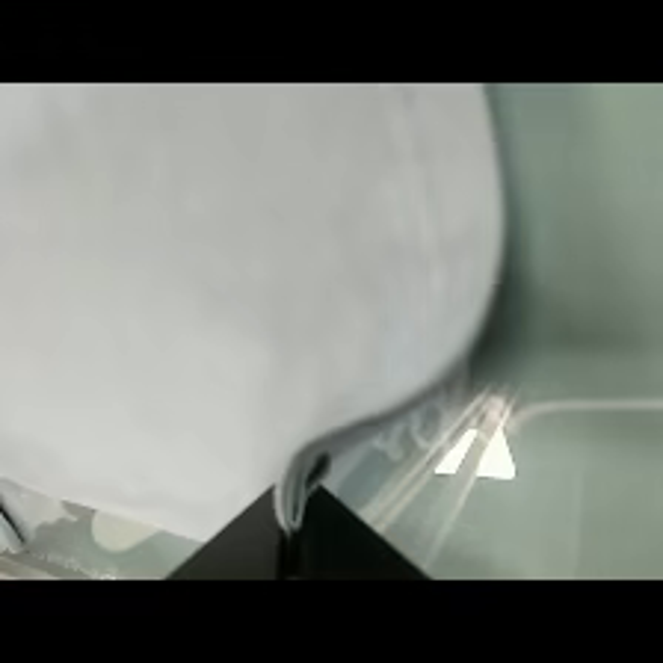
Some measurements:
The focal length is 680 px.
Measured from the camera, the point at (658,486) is 15.8 cm away.
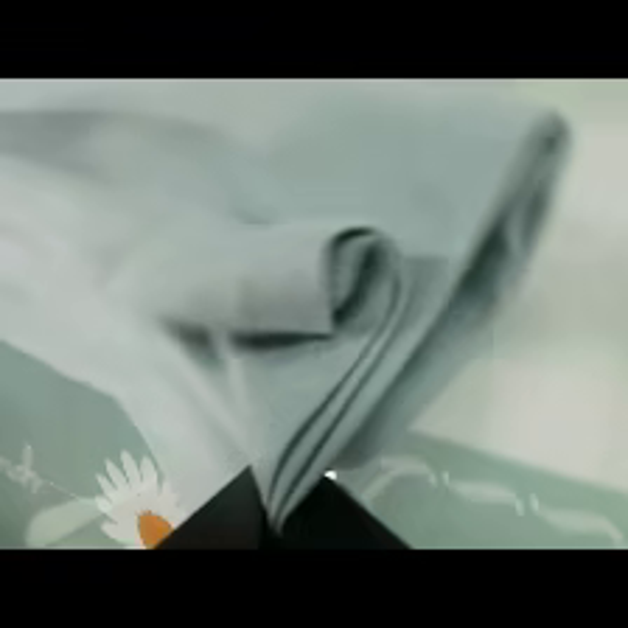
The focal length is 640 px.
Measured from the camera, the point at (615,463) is 22.1 cm away.
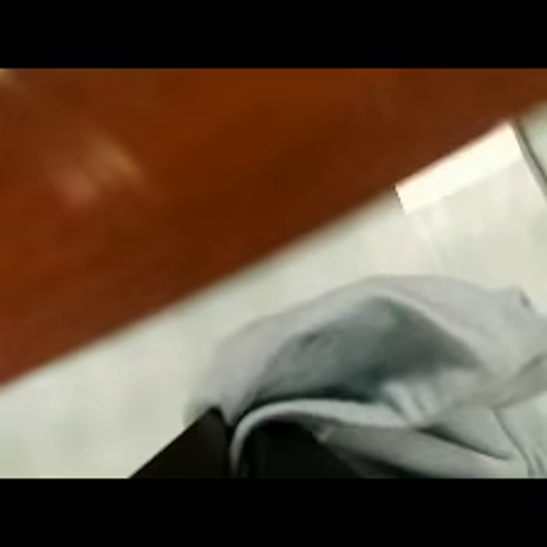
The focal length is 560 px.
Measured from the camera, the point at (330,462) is 13.9 cm away.
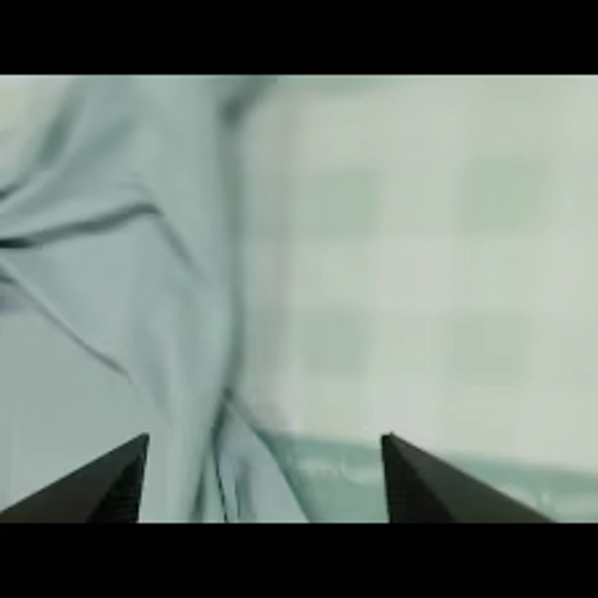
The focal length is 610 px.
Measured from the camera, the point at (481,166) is 29.9 cm away.
